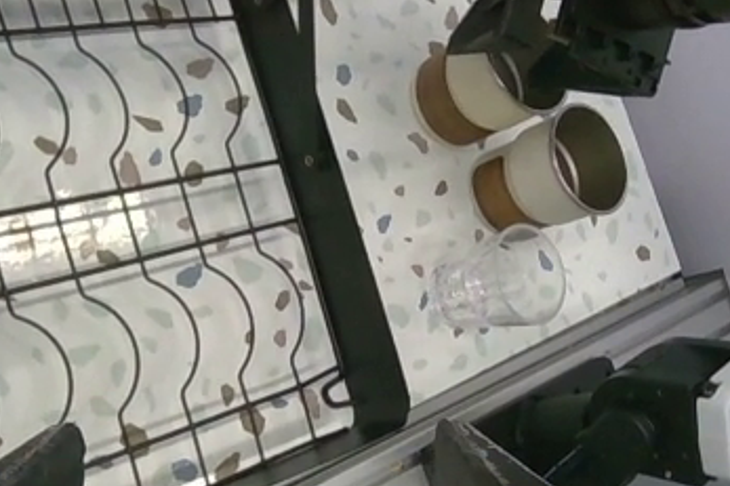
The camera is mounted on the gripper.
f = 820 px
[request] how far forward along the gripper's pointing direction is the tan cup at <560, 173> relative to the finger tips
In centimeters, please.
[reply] 33.0 cm
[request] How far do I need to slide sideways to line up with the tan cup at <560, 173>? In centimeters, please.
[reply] 17.4 cm right
